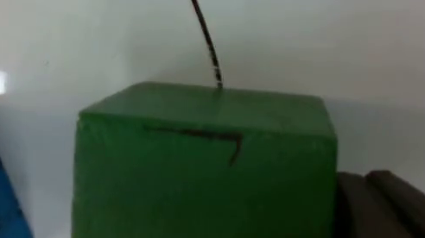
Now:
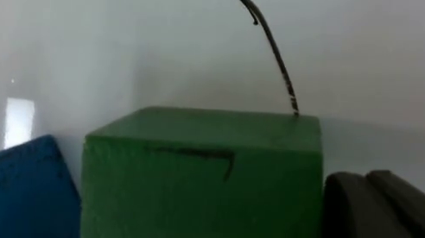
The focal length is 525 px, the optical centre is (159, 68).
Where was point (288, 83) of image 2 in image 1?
[213, 54]
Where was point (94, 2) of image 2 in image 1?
out of view
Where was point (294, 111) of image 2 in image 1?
[218, 84]
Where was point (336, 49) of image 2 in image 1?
[262, 21]
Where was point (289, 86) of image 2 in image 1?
[214, 57]
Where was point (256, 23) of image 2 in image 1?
out of view
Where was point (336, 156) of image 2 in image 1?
hidden
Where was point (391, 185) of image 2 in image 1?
on the gripper
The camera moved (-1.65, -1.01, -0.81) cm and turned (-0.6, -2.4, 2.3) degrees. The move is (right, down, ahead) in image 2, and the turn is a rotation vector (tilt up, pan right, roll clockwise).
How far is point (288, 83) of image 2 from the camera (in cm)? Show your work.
Match in image 1: (213, 54)
Lens distortion: small
Without the rotation = (213, 54) rotated by (0.6, 2.4, -2.3) degrees = (235, 46)
Shift in x = 235 − 288 = -53 px
Pixels from centre = 235 − 159 = 76 px
Depth = (focal length × move right − pixels from centre × move ahead) ÷ shift = (525 × (-1.65) − 76 × (-0.81)) ÷ (-53) = (-866.25 − (-61.56)) ÷ (-53) = -804.69 ÷ (-53) = 15.2 cm
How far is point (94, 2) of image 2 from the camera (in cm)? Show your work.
Match in image 1: out of view, so can't triangulate
Estimated depth ≈ 17.0 cm
